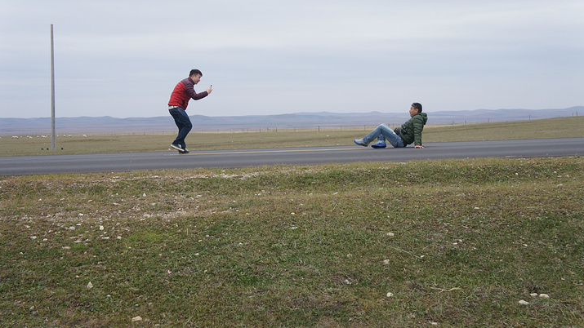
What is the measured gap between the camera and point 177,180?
9377 mm

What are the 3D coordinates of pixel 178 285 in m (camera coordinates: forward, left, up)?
(5.44, 1.28, -1.37)

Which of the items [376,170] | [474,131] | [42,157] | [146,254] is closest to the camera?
[146,254]

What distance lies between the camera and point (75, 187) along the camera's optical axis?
9.07 meters

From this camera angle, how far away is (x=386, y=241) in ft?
20.6

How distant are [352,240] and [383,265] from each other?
666 mm

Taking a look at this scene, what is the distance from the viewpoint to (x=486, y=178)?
9.26 meters

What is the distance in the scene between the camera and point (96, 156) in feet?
50.3

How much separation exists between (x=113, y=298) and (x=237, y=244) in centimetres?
166

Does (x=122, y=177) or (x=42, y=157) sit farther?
(x=42, y=157)

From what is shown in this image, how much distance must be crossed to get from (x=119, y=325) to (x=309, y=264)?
221cm

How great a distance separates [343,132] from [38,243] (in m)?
47.9

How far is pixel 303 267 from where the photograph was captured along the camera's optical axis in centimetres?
577

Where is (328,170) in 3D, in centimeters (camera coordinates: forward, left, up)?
(976, -74, -14)

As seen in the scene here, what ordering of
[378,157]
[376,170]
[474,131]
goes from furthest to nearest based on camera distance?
1. [474,131]
2. [378,157]
3. [376,170]

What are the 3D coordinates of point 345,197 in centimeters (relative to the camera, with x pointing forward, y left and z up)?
(786, -88, -55)

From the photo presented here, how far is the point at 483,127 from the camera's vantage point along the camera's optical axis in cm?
4030

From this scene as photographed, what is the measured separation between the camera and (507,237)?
6.22 m

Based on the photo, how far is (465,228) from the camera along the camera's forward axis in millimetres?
6475

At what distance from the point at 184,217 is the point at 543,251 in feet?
15.9

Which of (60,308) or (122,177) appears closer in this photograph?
(60,308)

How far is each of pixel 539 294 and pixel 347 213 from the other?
2766 millimetres

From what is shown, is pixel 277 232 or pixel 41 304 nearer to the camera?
pixel 41 304
